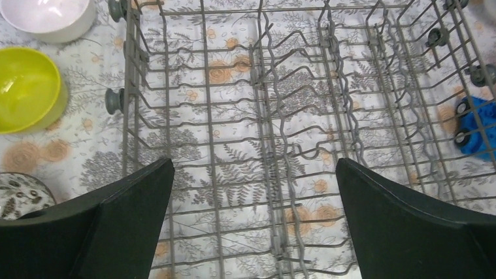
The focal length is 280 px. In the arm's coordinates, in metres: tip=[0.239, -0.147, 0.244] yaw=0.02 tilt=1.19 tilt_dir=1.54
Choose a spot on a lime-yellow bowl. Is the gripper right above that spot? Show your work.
Lime-yellow bowl: at (25, 96)
Spot straight below the gripper: (238, 194)
Offset right in the picture ≈ -0.288 m
Offset up in the picture ≈ 0.124 m
Picture right, in the arm's axes = (cos(yaw), sin(yaw)) = (cos(0.02), sin(0.02)) = (1.000, 0.020)
Picture up, in the arm's axes = (-sin(yaw), cos(yaw)) = (-0.020, 1.000)
Move = offset right · picture right + offset up · picture up = -0.288 · (1.000, 0.020) + 0.124 · (-0.020, 1.000) = (-0.290, 0.118) m
Target = tip + move = (0.239, -0.147) + (-0.290, 0.118) = (-0.051, -0.029) m
Distance to move = √((-0.290)² + 0.118²) = 0.313 m
Lined up (within 0.02 m)? 0.313 ≥ 0.02, so no
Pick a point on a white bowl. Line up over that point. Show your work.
White bowl: at (46, 2)
Spot straight below the gripper: (238, 194)
Offset right in the picture ≈ -0.286 m
Offset up in the picture ≈ 0.265 m
Picture right, in the arm's axes = (cos(yaw), sin(yaw)) = (cos(0.02), sin(0.02)) = (1.000, 0.020)
Picture up, in the arm's axes = (-sin(yaw), cos(yaw)) = (-0.020, 1.000)
Move = offset right · picture right + offset up · picture up = -0.286 · (1.000, 0.020) + 0.265 · (-0.020, 1.000) = (-0.291, 0.259) m
Target = tip + move = (0.239, -0.147) + (-0.291, 0.259) = (-0.052, 0.112) m
Distance to move = √((-0.291)² + 0.259²) = 0.390 m
Lined up before moving (within 0.02 m)? 0.390 ≥ 0.02, so no
